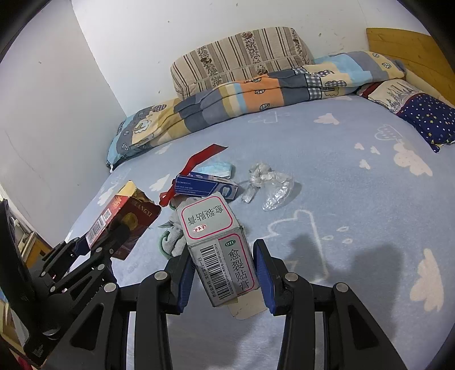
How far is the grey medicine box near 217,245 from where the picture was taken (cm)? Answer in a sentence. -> From where the picture was taken, the grey medicine box near 217,245 is about 10 centimetres away.
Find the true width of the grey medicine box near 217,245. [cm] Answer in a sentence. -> Measured across, the grey medicine box near 217,245 comes to 3 centimetres.
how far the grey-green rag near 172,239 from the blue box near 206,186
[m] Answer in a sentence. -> In the real scene, the grey-green rag near 172,239 and the blue box near 206,186 are separated by 0.11 metres, point to point.
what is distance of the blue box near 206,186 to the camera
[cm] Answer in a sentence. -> The blue box near 206,186 lies at roughly 30 centimetres from the camera.
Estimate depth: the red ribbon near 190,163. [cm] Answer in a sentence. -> From where the picture was taken, the red ribbon near 190,163 is about 28 centimetres away.
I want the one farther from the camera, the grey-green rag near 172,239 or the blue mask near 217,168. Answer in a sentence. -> Of the grey-green rag near 172,239 and the blue mask near 217,168, the camera is farther from the blue mask.
